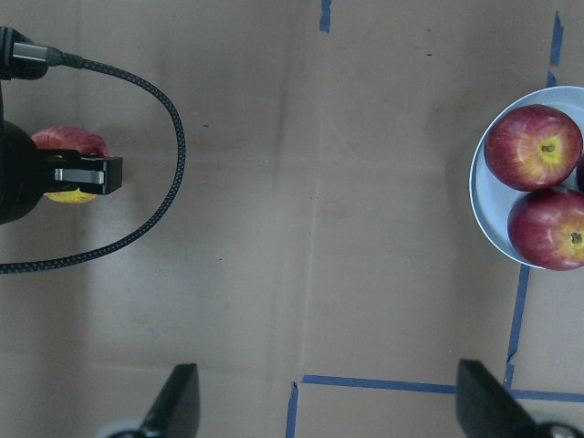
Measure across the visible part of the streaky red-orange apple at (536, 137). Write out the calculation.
True span ≈ 7.6 cm
Edges: (512, 187), (552, 107)
Span in the image = √((552 − 512)² + (187 − 107)²) = 89 px
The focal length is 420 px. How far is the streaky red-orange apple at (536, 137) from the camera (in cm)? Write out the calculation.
Depth = focal length × true span ÷ span in the image = 420 × 7.6 ÷ 89 = 35.9 cm
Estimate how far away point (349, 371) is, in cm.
46.8
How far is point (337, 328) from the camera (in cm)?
46.2
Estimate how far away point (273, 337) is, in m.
0.46
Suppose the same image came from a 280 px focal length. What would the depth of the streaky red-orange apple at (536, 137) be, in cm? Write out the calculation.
Depth = focal length × true span ÷ span in the image = 280 × 7.6 ÷ 89 = 23.9 cm
